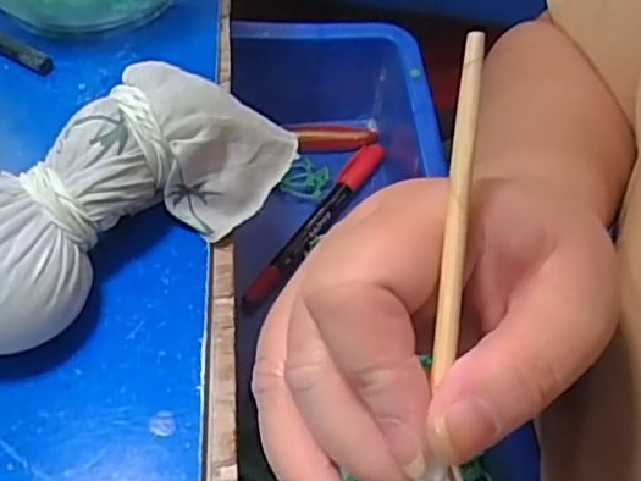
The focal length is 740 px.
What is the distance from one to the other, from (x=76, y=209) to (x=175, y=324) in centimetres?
5.1

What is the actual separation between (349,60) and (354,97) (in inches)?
1.15

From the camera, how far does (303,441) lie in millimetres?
176

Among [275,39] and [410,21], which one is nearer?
[275,39]

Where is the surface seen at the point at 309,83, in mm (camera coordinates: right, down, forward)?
(-7, -99, 464)

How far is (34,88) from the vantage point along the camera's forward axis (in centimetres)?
31.0

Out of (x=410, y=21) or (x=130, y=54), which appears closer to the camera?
(x=130, y=54)

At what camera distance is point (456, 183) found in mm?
162

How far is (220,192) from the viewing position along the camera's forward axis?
0.266 meters

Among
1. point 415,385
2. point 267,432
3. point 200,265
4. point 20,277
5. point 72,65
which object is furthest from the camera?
point 72,65

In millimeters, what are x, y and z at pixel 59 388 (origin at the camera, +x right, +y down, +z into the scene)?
(-84, 48, 232)

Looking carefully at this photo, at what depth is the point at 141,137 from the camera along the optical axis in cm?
24.0

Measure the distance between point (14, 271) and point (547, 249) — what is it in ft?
0.481

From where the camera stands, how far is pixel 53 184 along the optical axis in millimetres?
228

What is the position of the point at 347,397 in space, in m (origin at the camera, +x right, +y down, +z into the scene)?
(0.006, 0.035, 0.167)

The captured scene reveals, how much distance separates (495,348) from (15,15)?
0.262 m

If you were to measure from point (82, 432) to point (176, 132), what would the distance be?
0.102 metres

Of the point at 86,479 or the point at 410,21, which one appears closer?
the point at 86,479

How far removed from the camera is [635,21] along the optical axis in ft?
0.983

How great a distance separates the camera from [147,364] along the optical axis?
0.240m

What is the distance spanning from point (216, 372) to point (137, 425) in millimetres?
31

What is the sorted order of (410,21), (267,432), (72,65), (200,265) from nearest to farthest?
(267,432)
(200,265)
(72,65)
(410,21)

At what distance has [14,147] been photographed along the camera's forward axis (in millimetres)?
290
